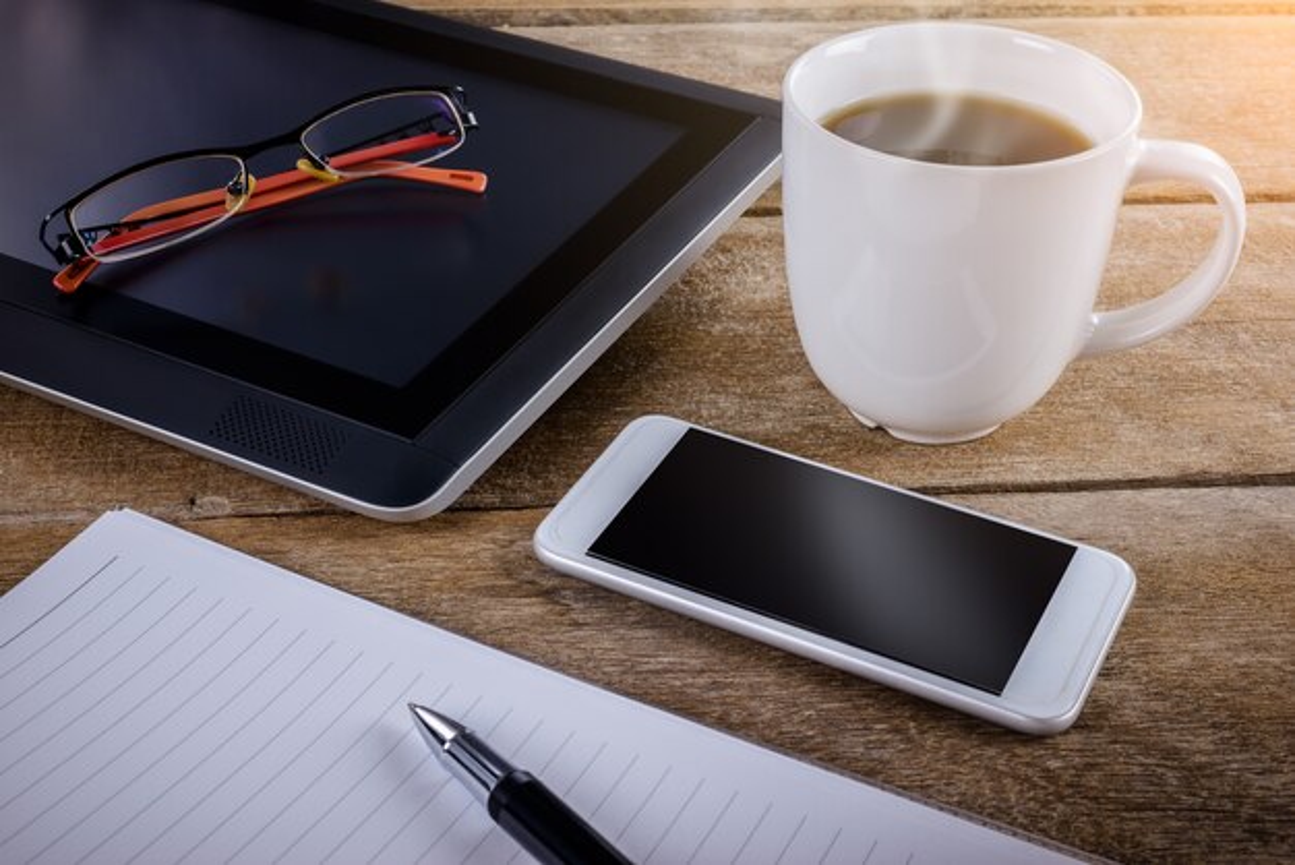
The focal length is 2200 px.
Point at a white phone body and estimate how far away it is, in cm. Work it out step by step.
Location: (1018, 698)
Endpoints: (555, 508), (1097, 665)
Size in the image = sqrt((1097 - 555)^2 + (665 - 508)^2) = 564 px
Actual size: about 13.4 cm
Distance from the camera = focal length * actual size / size in the image = 2200 * 13.4 / 564 = 52.3 cm
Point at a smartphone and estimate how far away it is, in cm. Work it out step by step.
Location: (847, 570)
Endpoints: (574, 491), (1103, 648)
Size in the image = sqrt((1103 - 574)^2 + (648 - 491)^2) = 552 px
Actual size: about 13.4 cm
Distance from the camera = focal length * actual size / size in the image = 2200 * 13.4 / 552 = 53.4 cm
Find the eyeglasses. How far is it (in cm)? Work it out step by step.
Location: (234, 191)
Endpoints: (44, 241), (470, 116)
Size in the image = sqrt((470 - 44)^2 + (241 - 116)^2) = 444 px
Actual size: about 13.0 cm
Distance from the camera = focal length * actual size / size in the image = 2200 * 13.0 / 444 = 64.4 cm
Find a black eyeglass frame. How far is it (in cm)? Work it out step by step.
Location: (77, 243)
Endpoints: (40, 230), (462, 90)
Size in the image = sqrt((462 - 40)^2 + (230 - 90)^2) = 445 px
Actual size: about 12.3 cm
Distance from the camera = focal length * actual size / size in the image = 2200 * 12.3 / 445 = 60.8 cm
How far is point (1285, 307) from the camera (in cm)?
64.3
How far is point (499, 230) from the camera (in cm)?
62.7
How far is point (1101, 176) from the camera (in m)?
0.529
